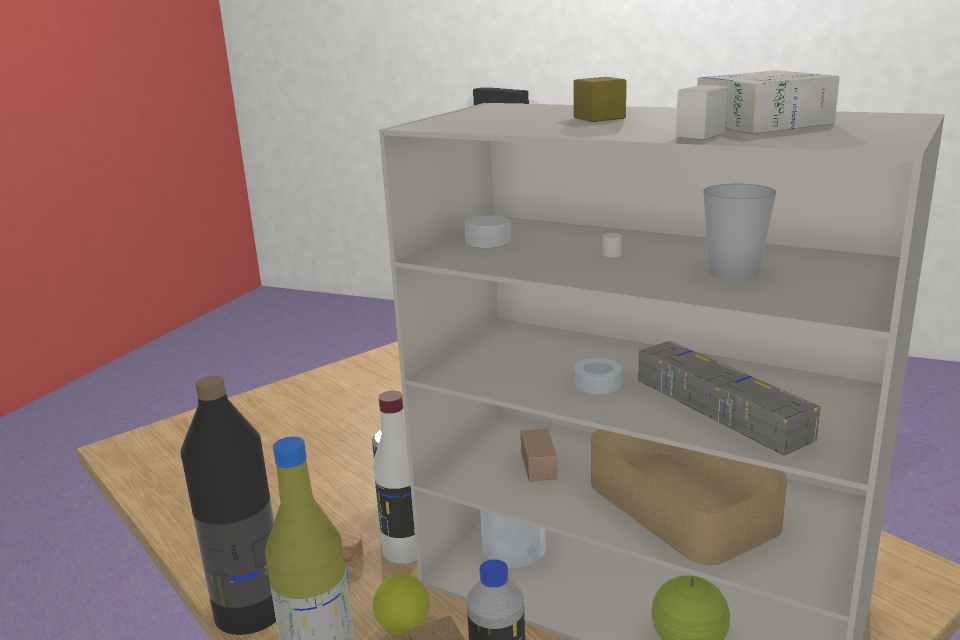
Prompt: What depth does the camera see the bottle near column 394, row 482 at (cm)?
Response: 105.6 centimetres

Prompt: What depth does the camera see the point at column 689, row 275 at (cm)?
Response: 81.7 centimetres

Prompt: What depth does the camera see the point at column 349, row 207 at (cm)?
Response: 438.8 centimetres

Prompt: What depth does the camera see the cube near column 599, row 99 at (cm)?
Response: 82.9 centimetres

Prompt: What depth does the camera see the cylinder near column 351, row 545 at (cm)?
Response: 110.2 centimetres

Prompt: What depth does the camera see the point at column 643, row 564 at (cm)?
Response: 106.8 centimetres

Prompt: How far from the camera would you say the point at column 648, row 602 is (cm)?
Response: 100.2 centimetres

